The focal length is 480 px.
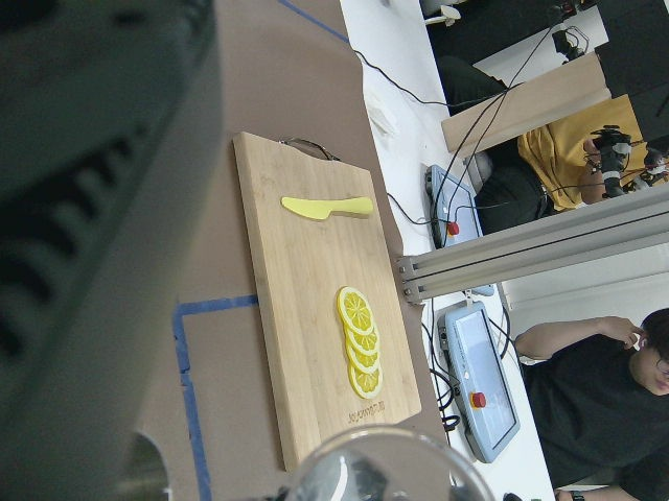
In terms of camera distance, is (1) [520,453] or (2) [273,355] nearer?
(2) [273,355]

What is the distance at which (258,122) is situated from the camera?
540mm

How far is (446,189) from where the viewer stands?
3.731 ft

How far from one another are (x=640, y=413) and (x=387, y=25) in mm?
1376

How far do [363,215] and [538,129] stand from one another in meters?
1.180

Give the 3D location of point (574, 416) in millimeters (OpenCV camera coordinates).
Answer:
(763, 539, 1544)

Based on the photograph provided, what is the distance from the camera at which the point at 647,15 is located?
1.044m

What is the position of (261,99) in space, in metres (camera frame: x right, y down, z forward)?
(-0.085, -0.172, 0.557)

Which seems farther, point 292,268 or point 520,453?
point 520,453

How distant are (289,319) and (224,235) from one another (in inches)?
4.02

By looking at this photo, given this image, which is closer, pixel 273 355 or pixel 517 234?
pixel 273 355

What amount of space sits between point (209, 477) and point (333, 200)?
0.324 meters

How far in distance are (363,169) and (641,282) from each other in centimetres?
201.4

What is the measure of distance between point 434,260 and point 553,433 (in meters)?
1.199

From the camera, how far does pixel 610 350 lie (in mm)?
1554

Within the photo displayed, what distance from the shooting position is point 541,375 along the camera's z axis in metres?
1.647

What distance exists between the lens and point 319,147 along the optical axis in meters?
0.618

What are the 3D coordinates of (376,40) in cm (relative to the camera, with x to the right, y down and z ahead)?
(9.6, -49.1, 113.4)

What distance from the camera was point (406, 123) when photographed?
113.3cm

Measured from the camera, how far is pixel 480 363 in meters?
1.020

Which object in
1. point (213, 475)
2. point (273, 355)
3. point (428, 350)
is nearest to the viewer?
point (213, 475)

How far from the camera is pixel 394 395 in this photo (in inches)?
22.65

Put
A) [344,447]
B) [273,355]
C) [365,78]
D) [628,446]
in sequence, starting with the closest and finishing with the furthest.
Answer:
[344,447] → [273,355] → [365,78] → [628,446]
